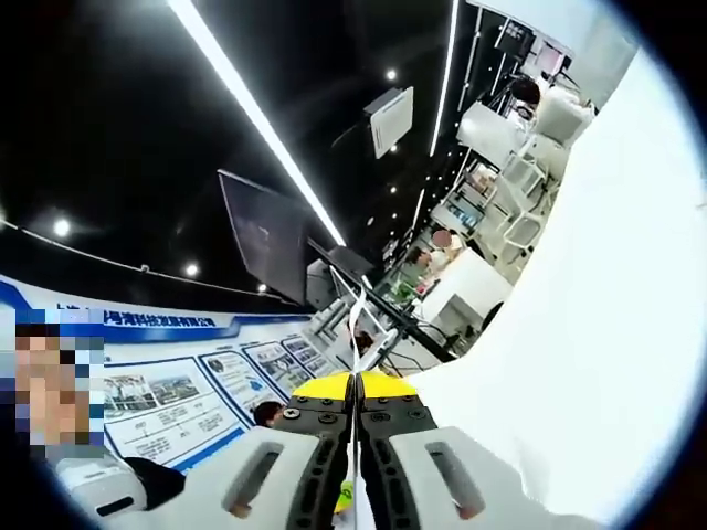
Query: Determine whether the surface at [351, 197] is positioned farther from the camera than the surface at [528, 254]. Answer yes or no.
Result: yes
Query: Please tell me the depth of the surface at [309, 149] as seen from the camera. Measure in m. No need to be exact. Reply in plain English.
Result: The range from the camera to the surface at [309, 149] is 2.6 metres.
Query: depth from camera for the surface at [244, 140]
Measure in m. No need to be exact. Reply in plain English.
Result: The distance from the camera to the surface at [244, 140] is 1.9 metres.
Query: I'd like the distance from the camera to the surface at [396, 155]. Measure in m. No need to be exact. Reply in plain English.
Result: Seen from the camera, the surface at [396, 155] lies at a depth of 4.0 metres.
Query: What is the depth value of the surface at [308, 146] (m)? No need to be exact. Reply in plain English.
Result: In camera coordinates, the surface at [308, 146] has a depth of 2.5 metres.
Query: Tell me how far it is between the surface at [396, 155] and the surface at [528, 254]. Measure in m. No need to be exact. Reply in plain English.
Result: The distance separating the surface at [396, 155] and the surface at [528, 254] is roughly 3.1 metres.
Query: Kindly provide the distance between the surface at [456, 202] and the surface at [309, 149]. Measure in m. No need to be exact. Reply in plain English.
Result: The distance from the surface at [456, 202] to the surface at [309, 149] is 4.1 metres.
